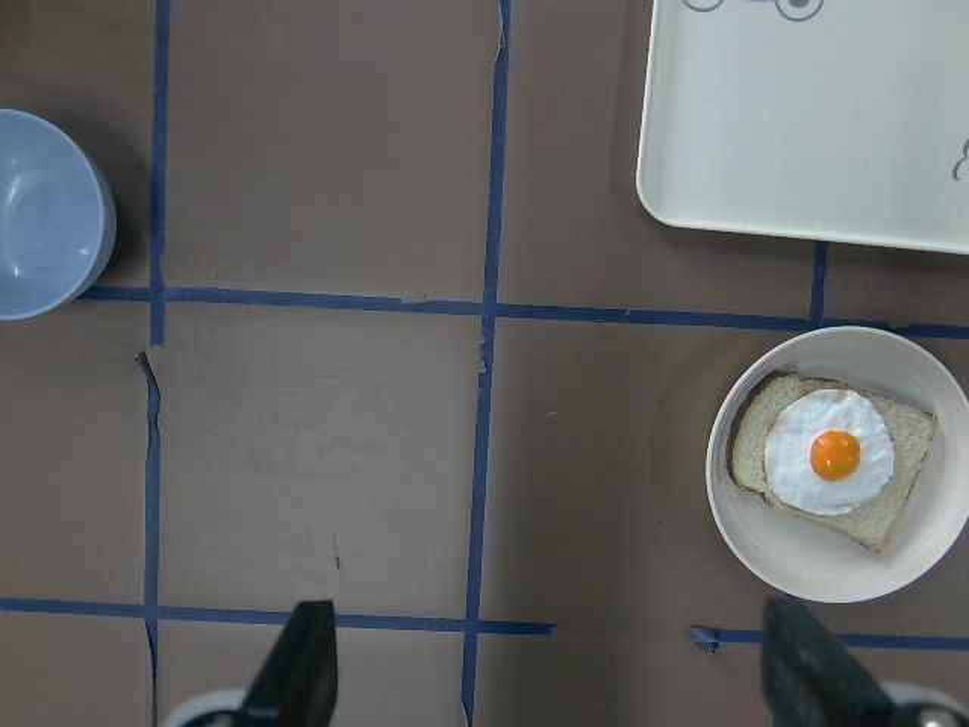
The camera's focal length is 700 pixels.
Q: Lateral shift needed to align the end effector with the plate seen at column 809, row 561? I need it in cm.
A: Right: 23 cm
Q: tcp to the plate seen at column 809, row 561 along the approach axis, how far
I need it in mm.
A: 348 mm
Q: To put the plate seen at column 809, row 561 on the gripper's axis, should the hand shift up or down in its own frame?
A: Down
